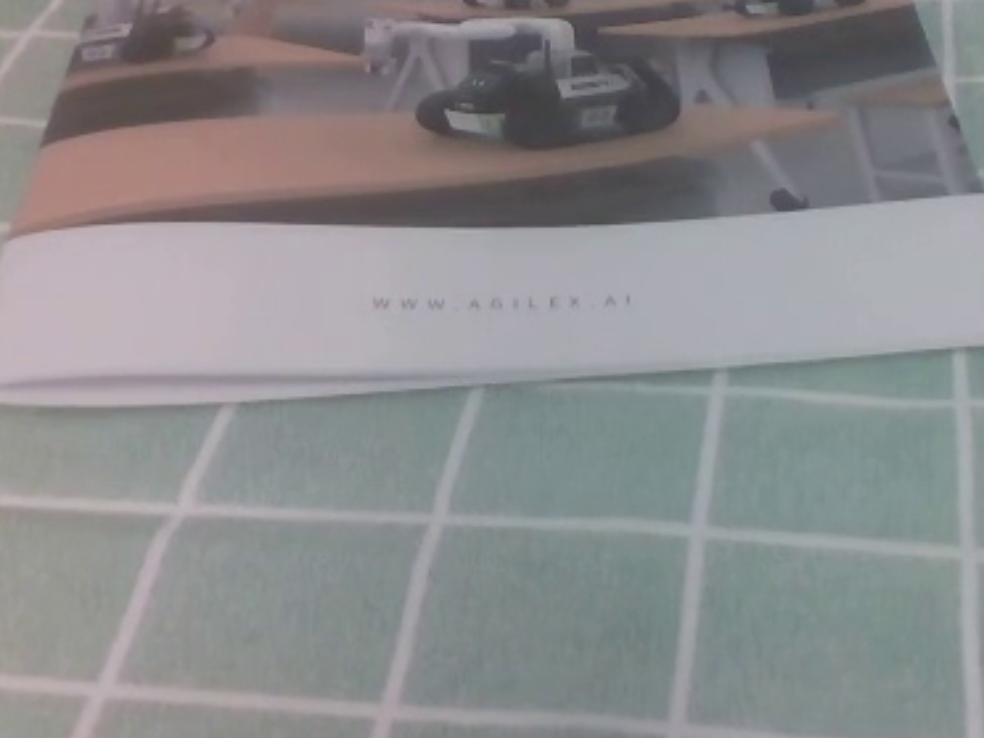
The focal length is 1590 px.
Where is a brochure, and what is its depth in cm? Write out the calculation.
Pixel: (472, 80)
Edge pixels: (61, 94), (924, 38)
Size in pixels = √((924 - 61)² + (94 - 38)²) = 865 px
Real size ≈ 21.2 cm
Distance from the camera = focal length × real size / size in pixels = 1590 × 21.2 / 865 = 39.0 cm
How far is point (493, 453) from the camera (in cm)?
30.4
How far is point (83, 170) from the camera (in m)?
0.362
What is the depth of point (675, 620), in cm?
27.4
